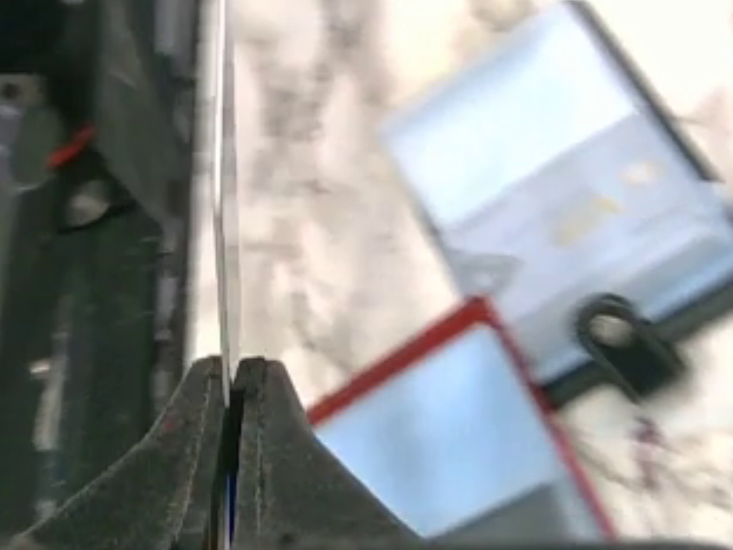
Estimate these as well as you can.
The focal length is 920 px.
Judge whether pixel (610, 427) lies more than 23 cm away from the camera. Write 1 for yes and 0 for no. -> 1
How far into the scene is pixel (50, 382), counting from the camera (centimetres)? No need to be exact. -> Maybe 50 cm.
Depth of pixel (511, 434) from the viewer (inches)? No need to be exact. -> The camera is 13 in from pixel (511, 434).
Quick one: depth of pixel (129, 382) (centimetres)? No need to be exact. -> About 47 cm from the camera.
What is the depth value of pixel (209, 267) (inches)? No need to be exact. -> Estimated at 18 in.
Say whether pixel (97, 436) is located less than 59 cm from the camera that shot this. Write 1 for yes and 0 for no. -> 1
